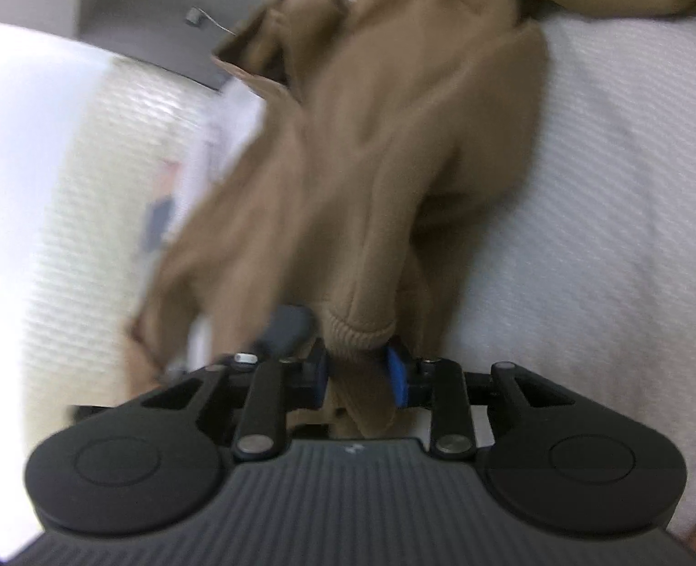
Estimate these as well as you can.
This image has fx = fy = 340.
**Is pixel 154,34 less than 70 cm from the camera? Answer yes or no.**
No.

